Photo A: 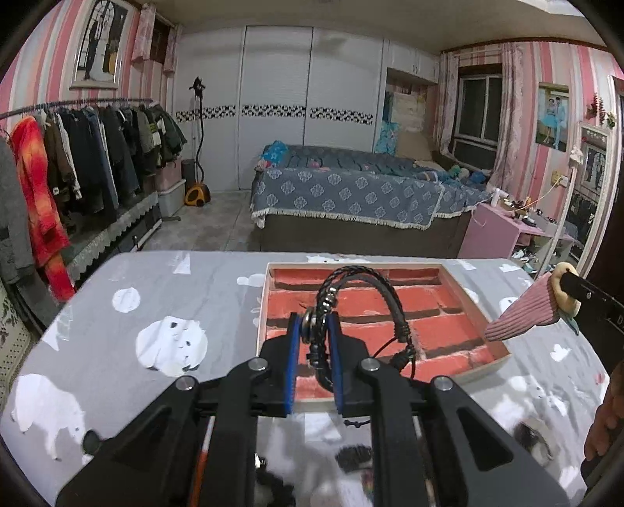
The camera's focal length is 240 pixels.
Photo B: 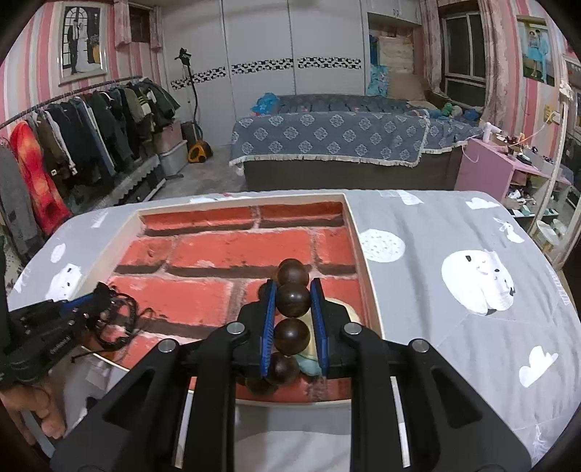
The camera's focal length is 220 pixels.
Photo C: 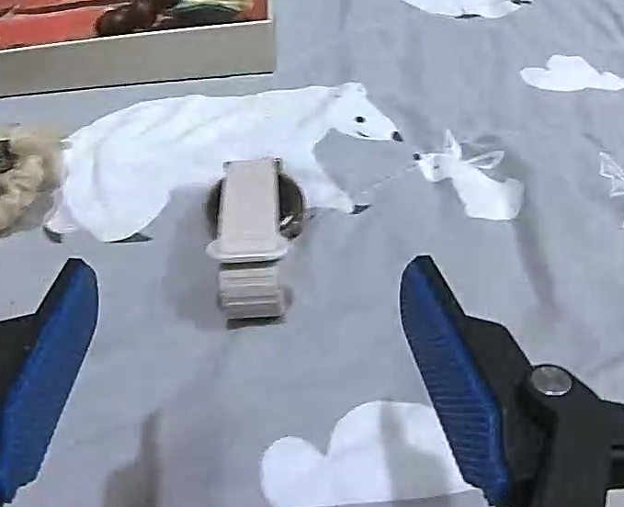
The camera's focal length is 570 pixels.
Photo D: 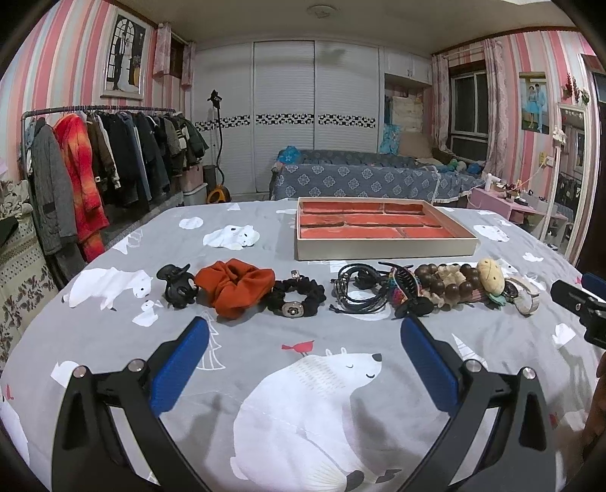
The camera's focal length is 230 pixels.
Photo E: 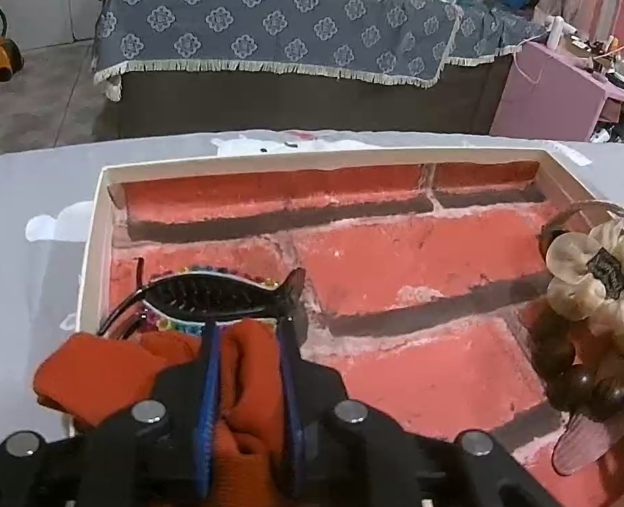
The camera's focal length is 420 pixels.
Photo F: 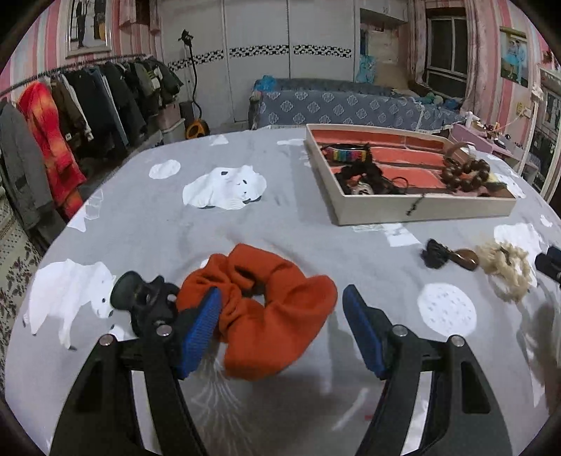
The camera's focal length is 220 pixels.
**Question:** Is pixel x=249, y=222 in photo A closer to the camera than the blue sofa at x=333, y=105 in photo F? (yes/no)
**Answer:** No

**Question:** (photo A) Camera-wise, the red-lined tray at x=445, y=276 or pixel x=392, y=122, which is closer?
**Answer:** red-lined tray at x=445, y=276

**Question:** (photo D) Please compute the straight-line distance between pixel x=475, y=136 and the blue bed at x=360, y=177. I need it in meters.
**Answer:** 2.32

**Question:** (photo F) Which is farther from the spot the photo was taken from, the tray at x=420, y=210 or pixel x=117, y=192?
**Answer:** pixel x=117, y=192

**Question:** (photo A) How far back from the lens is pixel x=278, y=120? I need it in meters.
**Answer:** 2.89

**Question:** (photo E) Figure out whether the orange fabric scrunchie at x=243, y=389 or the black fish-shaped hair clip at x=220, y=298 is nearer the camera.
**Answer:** orange fabric scrunchie

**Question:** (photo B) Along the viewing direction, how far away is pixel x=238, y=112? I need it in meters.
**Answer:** 2.91

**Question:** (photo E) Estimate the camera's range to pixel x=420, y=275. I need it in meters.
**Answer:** 0.22

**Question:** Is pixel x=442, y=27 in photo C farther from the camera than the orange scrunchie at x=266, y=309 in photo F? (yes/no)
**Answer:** Yes

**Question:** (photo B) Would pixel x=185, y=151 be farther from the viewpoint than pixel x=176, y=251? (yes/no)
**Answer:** Yes

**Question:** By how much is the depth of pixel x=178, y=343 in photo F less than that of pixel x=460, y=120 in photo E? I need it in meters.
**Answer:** 1.64

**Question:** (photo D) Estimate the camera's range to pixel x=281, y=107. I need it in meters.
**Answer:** 3.01

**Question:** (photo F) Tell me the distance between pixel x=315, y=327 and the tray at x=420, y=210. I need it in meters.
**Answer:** 0.17

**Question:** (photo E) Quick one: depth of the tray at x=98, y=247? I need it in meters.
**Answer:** 0.17

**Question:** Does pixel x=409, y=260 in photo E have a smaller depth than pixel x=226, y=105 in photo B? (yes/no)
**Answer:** Yes

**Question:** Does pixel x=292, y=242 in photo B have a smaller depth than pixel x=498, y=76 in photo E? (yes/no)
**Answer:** Yes

